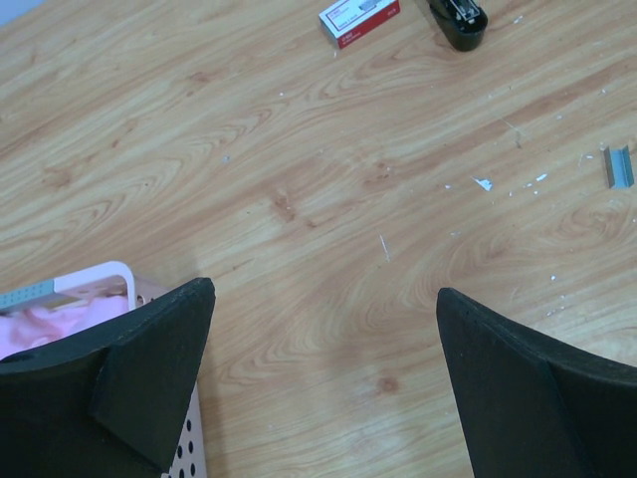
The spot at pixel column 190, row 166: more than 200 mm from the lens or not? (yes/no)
yes
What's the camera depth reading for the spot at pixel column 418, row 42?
358 mm
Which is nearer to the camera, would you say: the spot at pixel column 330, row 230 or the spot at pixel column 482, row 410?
the spot at pixel column 482, row 410
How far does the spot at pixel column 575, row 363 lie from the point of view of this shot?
75 mm
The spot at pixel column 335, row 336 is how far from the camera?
304 mm
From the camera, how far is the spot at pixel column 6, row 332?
287 mm
